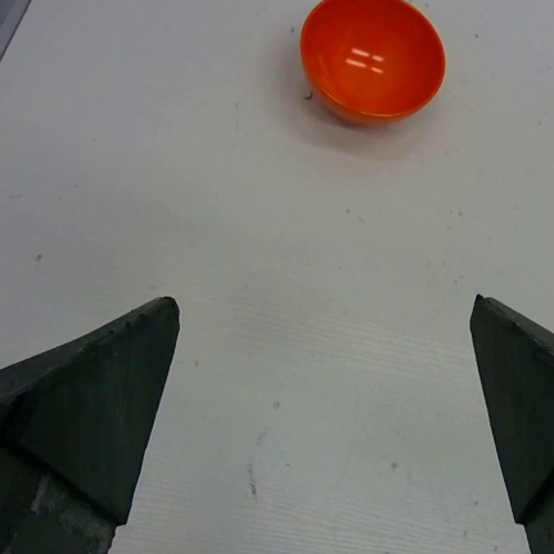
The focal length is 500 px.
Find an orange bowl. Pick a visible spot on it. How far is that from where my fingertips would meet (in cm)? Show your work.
Where the fingertips would meet: pixel (319, 332), depth ≈ 14.8 cm
Orange bowl: pixel (370, 53), depth ≈ 41.0 cm
Ahead = object depth − fingertip depth = 41.0 − 14.8 = 26.2 cm
Right of the fingertips ≈ 2.7 cm
Down from the fingertips ≈ -18.5 cm
Total distance = √(ahead² + right² + down²) = √(26.2² + 2.7² + (-18.5)²) = 32.2 cm
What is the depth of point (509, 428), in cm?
11.5
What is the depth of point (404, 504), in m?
0.34
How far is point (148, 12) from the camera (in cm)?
41.1
